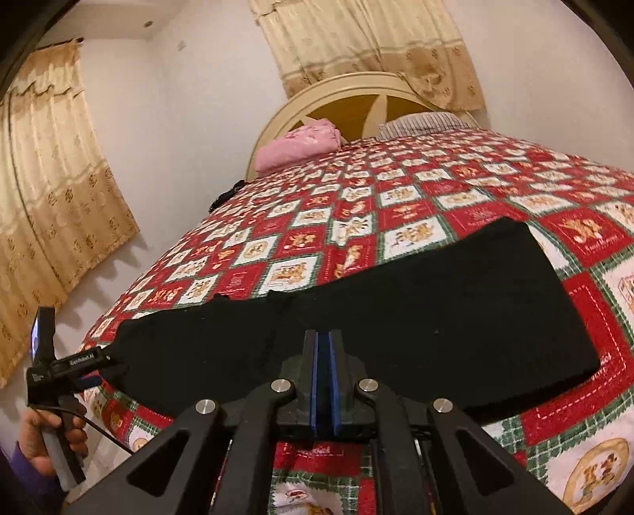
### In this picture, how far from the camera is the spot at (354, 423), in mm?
60 millimetres.

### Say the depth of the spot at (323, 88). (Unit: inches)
55.6 inches.

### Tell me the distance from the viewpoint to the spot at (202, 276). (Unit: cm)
43.7 centimetres.

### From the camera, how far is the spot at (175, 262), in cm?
60.6 centimetres.

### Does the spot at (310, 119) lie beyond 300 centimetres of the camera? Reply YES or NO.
NO.

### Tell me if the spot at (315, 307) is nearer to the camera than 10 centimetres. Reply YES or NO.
NO.

